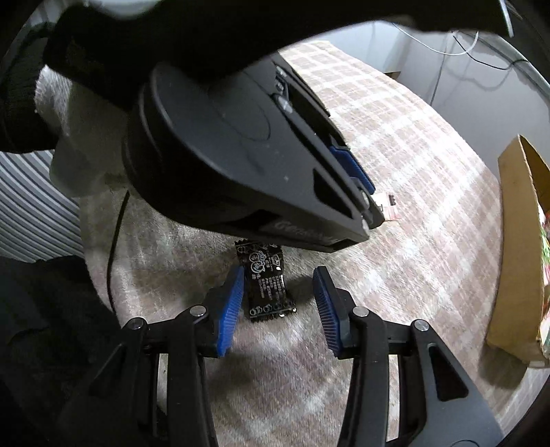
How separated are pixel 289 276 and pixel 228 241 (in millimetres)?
47

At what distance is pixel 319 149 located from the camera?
0.217 ft

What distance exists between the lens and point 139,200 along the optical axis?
0.521 feet

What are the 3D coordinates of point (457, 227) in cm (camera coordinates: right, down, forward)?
(15.7, 0.9, 13.4)

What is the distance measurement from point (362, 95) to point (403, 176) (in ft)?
0.405

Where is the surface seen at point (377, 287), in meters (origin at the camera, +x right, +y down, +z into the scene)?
(0.066, 0.046, 0.121)

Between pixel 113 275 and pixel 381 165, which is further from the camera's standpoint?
pixel 381 165

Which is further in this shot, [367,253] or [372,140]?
[372,140]

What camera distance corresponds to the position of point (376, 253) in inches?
5.18

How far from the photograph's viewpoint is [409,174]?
0.158 meters

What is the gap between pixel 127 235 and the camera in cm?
14.5

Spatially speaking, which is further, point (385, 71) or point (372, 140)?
point (385, 71)

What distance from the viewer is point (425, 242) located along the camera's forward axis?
132 millimetres

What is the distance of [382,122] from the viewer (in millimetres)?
187

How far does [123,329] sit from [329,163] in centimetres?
9.9

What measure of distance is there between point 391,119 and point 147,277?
271mm

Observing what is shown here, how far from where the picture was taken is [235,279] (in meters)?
0.102

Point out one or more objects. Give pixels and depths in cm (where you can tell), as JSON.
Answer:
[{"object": "dark sleeve", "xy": [17, 103]}, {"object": "black snack packet", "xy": [266, 285], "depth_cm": 11.7}]
